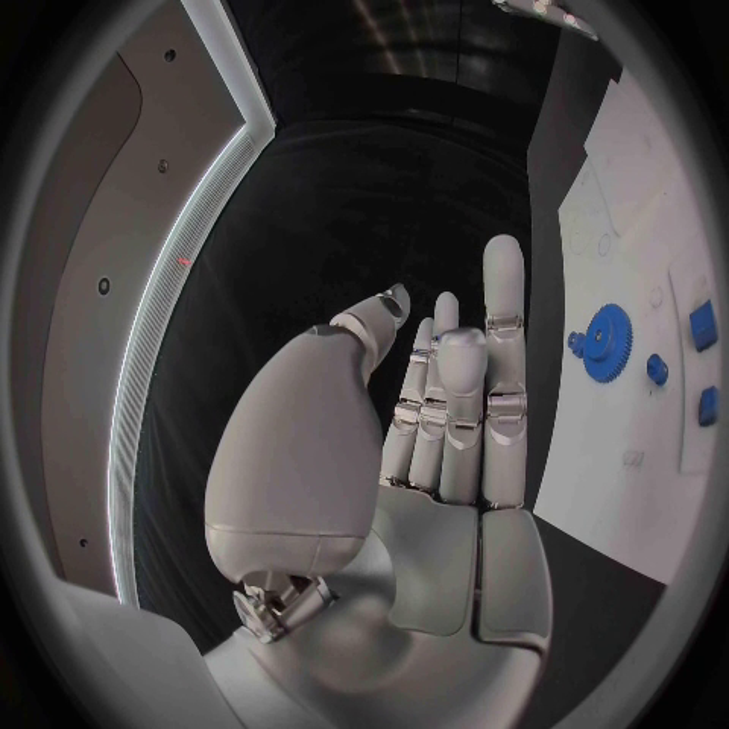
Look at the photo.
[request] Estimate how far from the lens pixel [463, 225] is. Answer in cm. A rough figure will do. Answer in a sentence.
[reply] The estimated depth of pixel [463, 225] from the camera is 58 cm.
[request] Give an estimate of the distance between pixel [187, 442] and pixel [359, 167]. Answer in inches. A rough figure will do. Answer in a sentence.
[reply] The vector from pixel [187, 442] to pixel [359, 167] has a length of 49 in.
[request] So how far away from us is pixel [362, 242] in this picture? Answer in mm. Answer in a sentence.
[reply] The estimated depth of pixel [362, 242] from the camera is 672 mm.
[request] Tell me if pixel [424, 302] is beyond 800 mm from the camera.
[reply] no
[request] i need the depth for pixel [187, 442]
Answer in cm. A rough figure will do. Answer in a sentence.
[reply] Pixel [187, 442] appears at a camera distance of 72 cm.
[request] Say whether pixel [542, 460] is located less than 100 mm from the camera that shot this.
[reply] no
